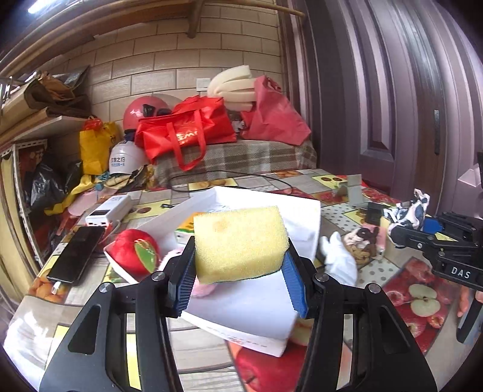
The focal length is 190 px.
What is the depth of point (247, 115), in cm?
84.3
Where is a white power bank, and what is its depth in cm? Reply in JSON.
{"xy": [113, 210], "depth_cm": 34.6}
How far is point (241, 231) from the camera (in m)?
0.110
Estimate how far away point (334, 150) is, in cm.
85.0
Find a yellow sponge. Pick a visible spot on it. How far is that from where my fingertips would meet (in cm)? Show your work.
Where the fingertips would meet: at (238, 246), depth ≈ 13.1 cm
Yellow sponge: at (238, 244), depth ≈ 10.5 cm
Forward = object depth − fingertip depth = 10.5 − 13.1 = -2.6 cm
Right of the fingertips ≈ 0.0 cm
Down from the fingertips ≈ -0.8 cm
Distance = √(forward² + right² + down²) = √((-2.6)² + 0.0² + (-0.8)²) = 2.7 cm
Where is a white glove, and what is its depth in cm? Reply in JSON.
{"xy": [341, 267], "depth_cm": 17.9}
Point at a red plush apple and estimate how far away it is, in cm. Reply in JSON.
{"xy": [135, 249], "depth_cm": 18.9}
